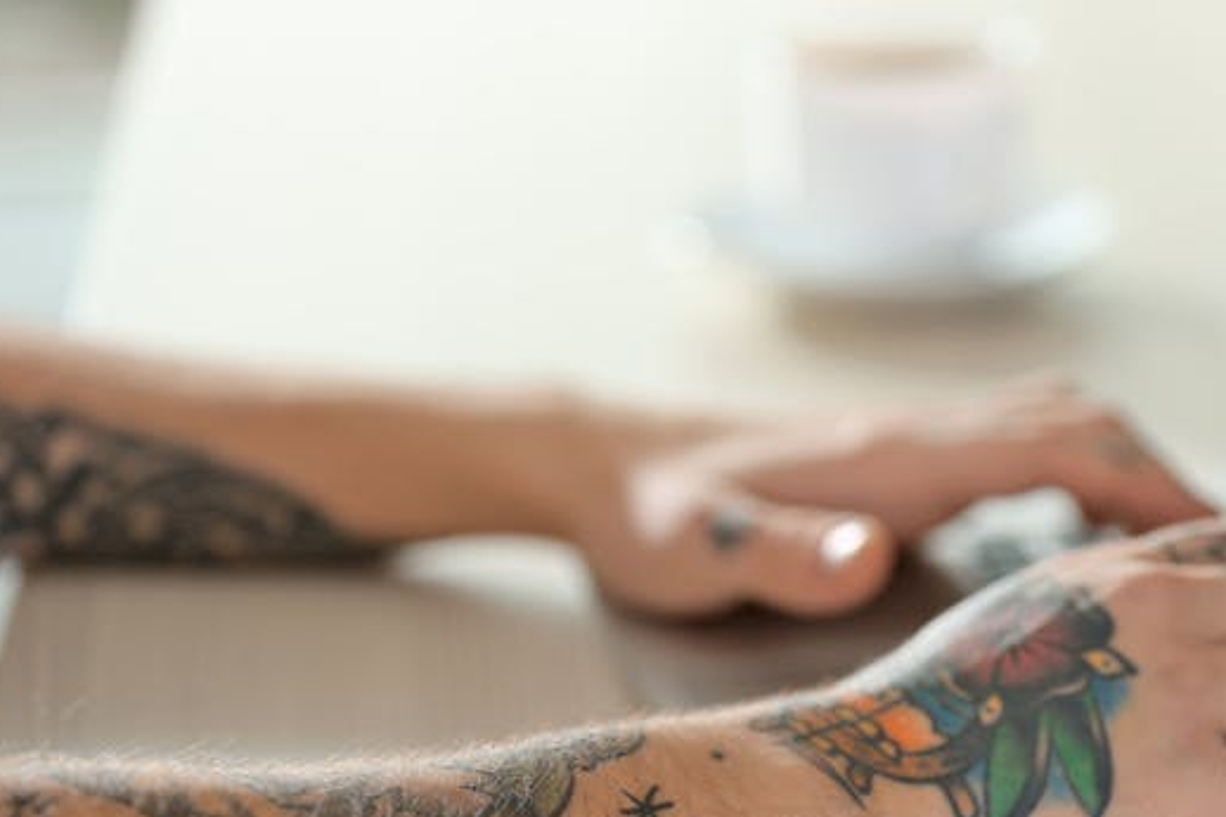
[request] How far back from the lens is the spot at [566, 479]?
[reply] 97.9 cm or so.
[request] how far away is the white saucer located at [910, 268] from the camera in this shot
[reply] Somewhere near 116.4 cm.
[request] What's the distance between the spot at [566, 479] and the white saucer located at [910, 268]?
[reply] Somewhere around 22.7 cm.
